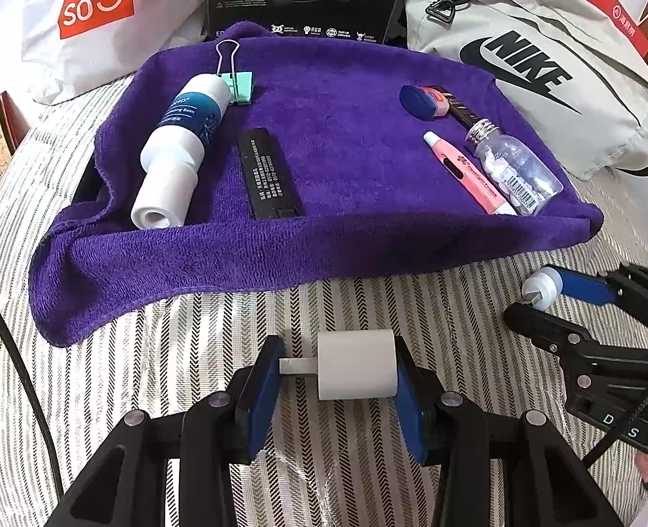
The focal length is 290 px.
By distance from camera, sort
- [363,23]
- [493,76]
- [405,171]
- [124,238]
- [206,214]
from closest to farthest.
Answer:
[124,238] < [206,214] < [405,171] < [493,76] < [363,23]

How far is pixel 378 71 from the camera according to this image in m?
0.23

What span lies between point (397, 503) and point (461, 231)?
0.13m

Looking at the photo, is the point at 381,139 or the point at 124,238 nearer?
the point at 124,238

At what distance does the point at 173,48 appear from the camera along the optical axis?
0.18 metres

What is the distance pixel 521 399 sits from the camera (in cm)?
12.3

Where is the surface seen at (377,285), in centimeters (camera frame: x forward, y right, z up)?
(14.4, 2.7, -1.1)

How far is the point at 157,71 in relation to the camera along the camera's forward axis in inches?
6.96

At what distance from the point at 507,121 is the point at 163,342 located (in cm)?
31.2

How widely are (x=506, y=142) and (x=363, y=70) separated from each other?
0.475 ft

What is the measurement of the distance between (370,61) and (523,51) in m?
0.17

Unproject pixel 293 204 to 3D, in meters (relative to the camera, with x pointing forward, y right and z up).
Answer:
(0.144, -0.015, 0.030)

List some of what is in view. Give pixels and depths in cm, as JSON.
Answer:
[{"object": "square white plug", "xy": [356, 364], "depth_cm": 9.7}, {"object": "striped bed cover", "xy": [196, 368], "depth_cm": 11.5}]

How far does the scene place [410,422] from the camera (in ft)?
0.25

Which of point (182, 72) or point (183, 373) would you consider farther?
point (182, 72)

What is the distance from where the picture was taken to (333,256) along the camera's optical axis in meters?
0.12

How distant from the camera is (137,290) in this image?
0.393 feet

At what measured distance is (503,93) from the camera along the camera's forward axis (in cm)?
23.5
